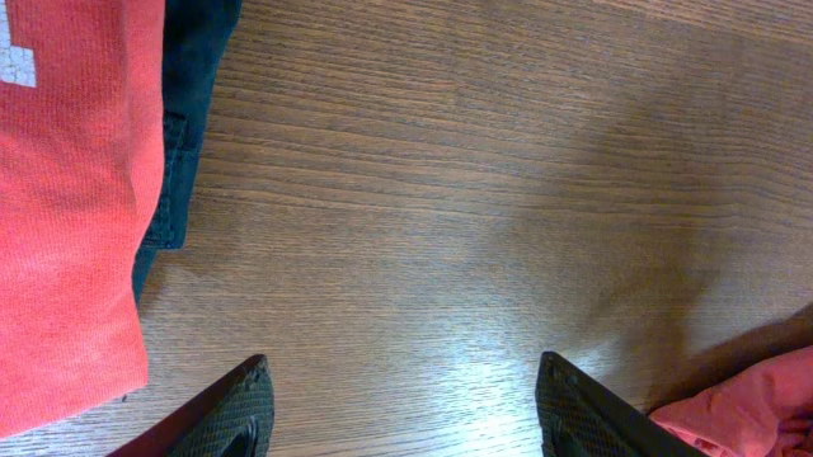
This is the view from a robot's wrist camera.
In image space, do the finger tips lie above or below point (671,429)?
above
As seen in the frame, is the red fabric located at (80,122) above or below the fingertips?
above
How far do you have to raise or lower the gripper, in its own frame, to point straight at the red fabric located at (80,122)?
5.4 cm up
